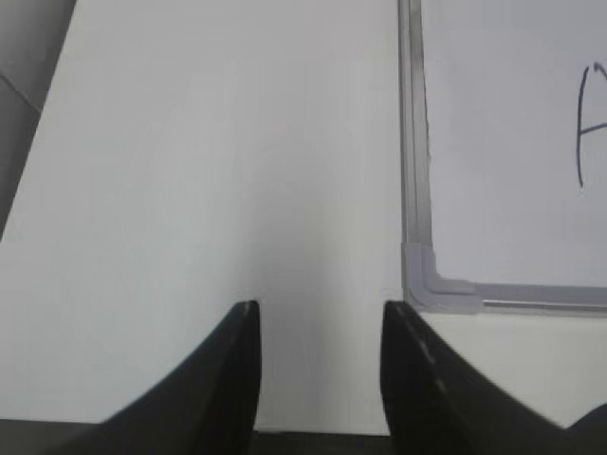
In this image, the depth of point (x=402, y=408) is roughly 0.097 m.
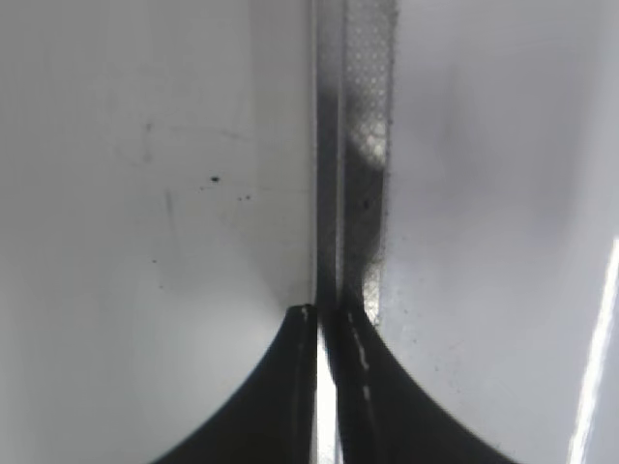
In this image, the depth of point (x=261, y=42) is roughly 0.102 m.
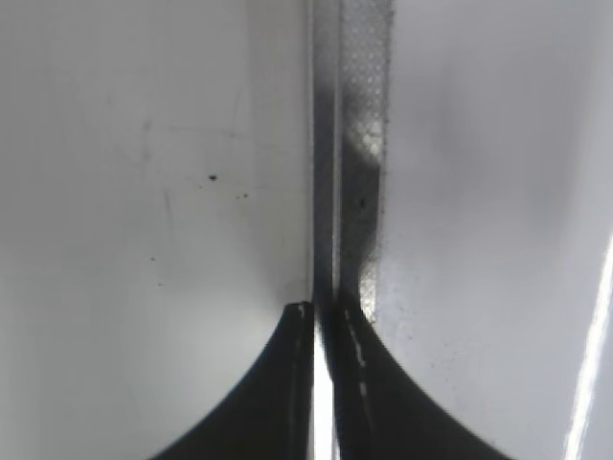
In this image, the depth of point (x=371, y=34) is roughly 0.103 m.
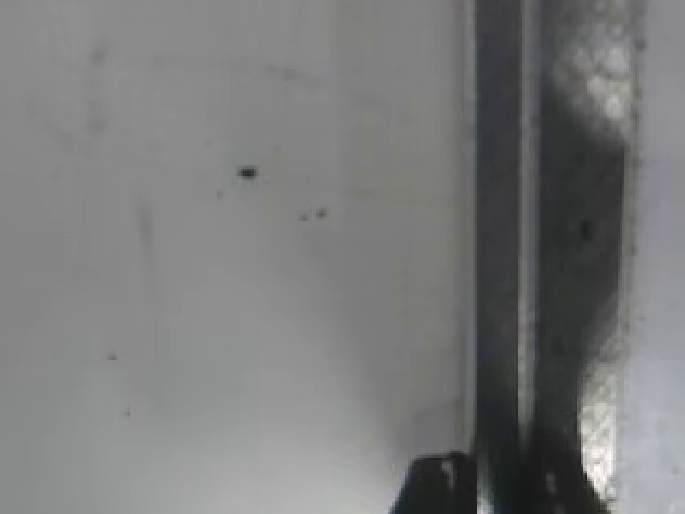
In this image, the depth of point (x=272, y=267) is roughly 0.121 m.
